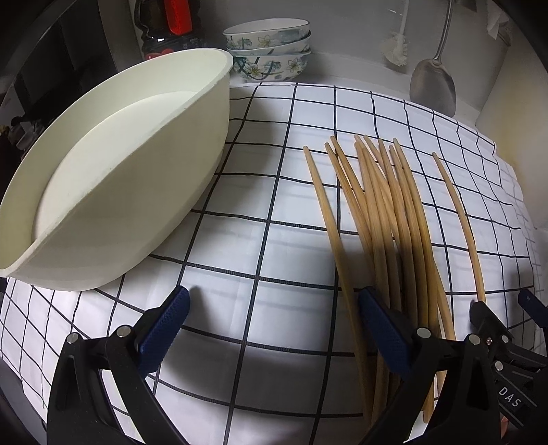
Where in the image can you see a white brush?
(397, 48)

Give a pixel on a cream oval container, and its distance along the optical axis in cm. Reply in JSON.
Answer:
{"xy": [113, 185], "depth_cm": 6.1}

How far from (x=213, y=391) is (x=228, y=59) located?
0.703 ft

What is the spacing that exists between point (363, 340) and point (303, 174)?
126mm

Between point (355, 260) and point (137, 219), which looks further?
point (355, 260)

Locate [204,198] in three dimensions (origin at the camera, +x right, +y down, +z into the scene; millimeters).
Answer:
(-52, -23, 150)

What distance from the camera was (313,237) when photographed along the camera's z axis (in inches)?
5.30

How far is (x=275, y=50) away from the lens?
0.182 meters

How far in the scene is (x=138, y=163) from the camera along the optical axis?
6.7 centimetres

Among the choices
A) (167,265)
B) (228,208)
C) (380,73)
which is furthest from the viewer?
(380,73)

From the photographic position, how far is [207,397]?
0.277ft

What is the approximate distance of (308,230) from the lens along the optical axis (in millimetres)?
137

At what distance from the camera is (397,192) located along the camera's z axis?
0.486 feet

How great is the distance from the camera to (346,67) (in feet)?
0.880

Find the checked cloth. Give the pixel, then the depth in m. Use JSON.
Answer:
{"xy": [260, 205], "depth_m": 0.146}

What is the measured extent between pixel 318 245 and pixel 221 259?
6.1 centimetres

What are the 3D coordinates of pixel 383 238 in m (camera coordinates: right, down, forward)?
(0.075, 0.006, 0.131)

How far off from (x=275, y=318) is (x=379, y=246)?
0.080 m

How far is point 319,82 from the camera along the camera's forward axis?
26.8 cm

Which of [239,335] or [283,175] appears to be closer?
[239,335]
